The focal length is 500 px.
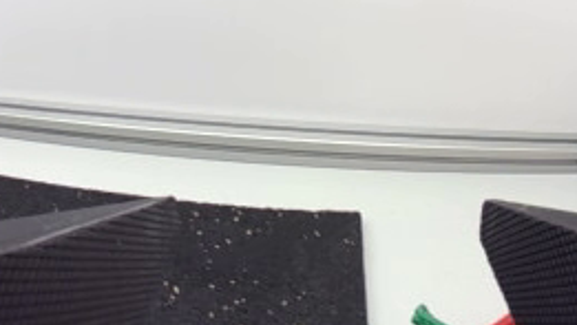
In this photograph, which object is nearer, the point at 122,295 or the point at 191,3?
the point at 122,295

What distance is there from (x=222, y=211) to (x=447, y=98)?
292 millimetres

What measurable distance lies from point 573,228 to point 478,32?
0.49 meters

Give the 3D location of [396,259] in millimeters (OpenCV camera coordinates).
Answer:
(107, 100, 495)

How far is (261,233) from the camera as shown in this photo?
501 mm

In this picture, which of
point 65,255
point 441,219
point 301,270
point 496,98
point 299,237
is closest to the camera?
point 65,255

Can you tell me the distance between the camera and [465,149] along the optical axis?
57.3 cm

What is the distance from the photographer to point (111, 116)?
1.954ft

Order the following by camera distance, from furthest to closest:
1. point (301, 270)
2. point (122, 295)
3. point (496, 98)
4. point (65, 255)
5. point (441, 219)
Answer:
point (496, 98) > point (441, 219) > point (301, 270) > point (122, 295) > point (65, 255)

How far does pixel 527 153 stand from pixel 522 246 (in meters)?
0.54

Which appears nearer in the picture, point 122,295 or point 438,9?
point 122,295

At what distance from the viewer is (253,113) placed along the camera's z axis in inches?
23.75

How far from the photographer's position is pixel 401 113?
1.948 ft

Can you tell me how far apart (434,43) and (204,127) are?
0.28m

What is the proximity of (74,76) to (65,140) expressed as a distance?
0.269 feet

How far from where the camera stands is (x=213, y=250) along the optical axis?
481mm

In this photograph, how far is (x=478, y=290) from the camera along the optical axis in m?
0.46

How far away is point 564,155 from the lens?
574mm

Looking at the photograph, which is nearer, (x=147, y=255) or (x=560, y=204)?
(x=147, y=255)

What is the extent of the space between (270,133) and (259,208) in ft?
0.34

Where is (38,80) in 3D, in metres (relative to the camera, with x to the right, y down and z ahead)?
(-0.330, -0.095, 0.597)

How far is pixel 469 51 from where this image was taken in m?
0.53

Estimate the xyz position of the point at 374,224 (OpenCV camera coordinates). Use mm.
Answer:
(91, 67, 531)
